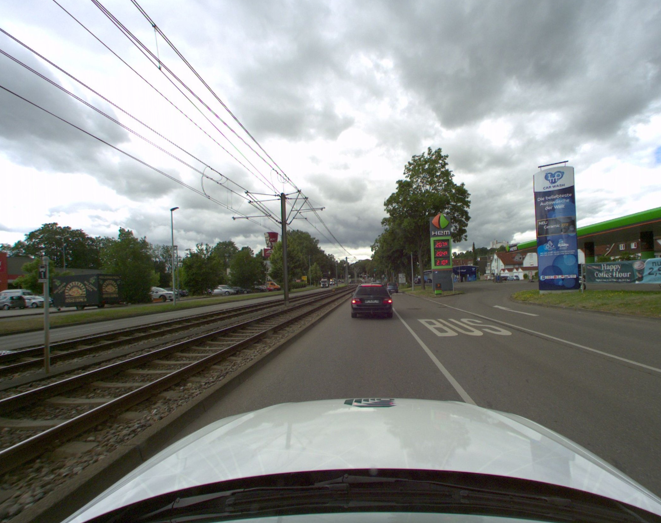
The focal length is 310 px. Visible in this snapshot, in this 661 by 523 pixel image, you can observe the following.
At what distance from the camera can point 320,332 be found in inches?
368

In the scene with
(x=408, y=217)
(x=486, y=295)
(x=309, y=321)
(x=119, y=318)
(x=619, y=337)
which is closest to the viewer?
(x=619, y=337)

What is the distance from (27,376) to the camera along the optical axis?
17.8 feet

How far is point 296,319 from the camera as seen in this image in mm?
12141

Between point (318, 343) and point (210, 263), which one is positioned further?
point (210, 263)

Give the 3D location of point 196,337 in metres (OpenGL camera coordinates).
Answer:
(-3.31, -1.89, -8.08)

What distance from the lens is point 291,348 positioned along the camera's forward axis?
7.08 meters

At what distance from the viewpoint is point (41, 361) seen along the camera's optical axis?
262 inches

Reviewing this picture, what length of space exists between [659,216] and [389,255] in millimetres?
35430

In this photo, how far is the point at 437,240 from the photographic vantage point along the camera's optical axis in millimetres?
30305

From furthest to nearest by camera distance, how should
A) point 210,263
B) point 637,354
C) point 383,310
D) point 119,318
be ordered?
1. point 210,263
2. point 119,318
3. point 383,310
4. point 637,354

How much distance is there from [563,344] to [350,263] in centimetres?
6712

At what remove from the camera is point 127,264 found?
100 feet

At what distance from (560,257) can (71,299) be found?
3493 centimetres

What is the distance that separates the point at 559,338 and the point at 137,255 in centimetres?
3416

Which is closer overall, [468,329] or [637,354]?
[637,354]

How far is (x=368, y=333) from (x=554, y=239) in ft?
49.3

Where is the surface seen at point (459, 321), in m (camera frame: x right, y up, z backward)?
(4.74, -2.18, -10.70)

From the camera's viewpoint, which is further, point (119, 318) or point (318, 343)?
point (119, 318)

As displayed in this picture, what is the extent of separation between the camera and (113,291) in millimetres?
27659

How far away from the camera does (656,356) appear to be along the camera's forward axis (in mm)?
4935

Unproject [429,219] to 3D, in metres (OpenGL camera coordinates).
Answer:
(10.46, 4.33, -31.62)

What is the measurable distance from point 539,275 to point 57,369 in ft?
68.4
